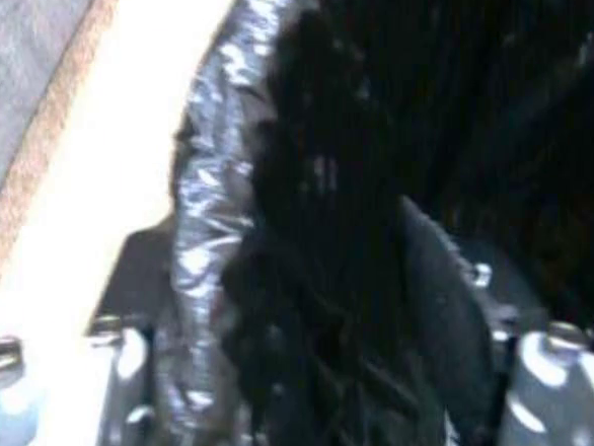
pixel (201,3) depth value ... 43.4 cm
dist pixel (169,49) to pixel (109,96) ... 6.0 cm
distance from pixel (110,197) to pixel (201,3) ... 15.2 cm
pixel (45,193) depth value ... 39.5 cm
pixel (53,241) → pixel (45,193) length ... 3.4 cm
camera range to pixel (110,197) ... 38.9 cm
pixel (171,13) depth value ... 43.3 cm
